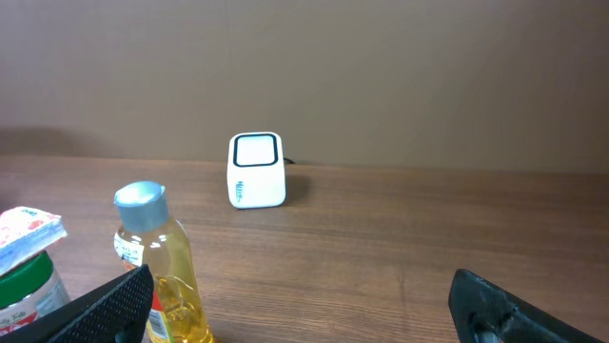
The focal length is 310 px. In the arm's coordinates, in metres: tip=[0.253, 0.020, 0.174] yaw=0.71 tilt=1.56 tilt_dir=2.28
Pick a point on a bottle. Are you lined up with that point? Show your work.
Bottle: at (150, 238)
Going straight down, the gripper lands: below the image
Offset right in the image ≈ -0.103 m
Offset up in the image ≈ 0.096 m
Image right, in the arm's axes = (cos(yaw), sin(yaw)) = (cos(0.71), sin(0.71)) = (0.758, 0.652)
Image up, in the arm's axes = (-sin(yaw), cos(yaw)) = (-0.652, 0.758)
Move = offset right × image right + offset up × image up = -0.103 × (0.758, 0.652) + 0.096 × (-0.652, 0.758) = (-0.141, 0.006) m
New position = tip + move = (0.253, 0.020) + (-0.141, 0.006) = (0.112, 0.026) m
Length of the move = √((-0.141)² + 0.006²) = 0.141 m
Lined up (within 0.02 m)? 0.141 ≥ 0.02, so no
